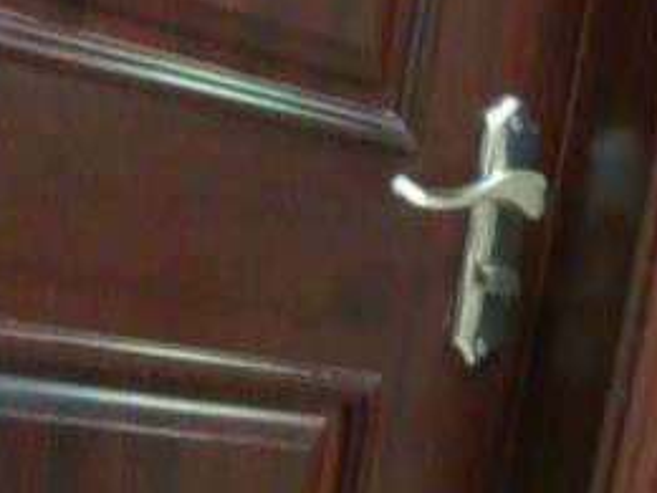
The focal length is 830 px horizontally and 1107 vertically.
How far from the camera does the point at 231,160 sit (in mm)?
544

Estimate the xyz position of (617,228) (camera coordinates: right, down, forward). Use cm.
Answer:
(19.9, -0.9, 56.8)

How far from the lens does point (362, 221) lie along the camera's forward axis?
0.582 metres

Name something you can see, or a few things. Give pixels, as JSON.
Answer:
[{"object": "metal handle", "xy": [488, 223]}]

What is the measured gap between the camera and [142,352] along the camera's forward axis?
0.541 m

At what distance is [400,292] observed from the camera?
1.968 feet

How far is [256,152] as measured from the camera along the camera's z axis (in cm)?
55.0

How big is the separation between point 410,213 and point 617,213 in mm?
142

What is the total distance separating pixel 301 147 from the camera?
56.0 centimetres

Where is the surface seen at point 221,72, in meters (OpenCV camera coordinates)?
(-0.069, -0.085, 0.535)

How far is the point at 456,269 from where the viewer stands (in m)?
0.612

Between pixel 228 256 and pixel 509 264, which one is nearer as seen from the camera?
pixel 228 256

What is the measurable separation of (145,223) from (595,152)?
31.8 cm

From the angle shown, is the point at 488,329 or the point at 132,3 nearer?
the point at 132,3

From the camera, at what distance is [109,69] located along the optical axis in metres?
0.510

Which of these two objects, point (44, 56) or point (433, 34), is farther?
point (433, 34)

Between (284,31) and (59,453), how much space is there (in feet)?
0.839

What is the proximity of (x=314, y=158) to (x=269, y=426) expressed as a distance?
0.146 metres
